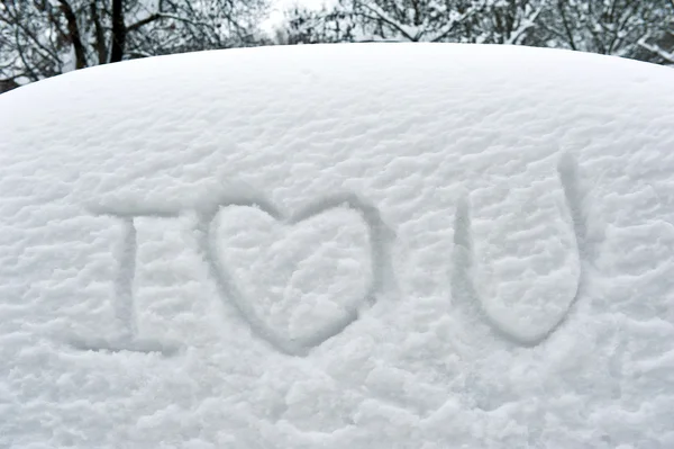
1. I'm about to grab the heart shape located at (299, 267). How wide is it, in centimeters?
29.0cm
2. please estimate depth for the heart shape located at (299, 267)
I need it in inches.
60.9in
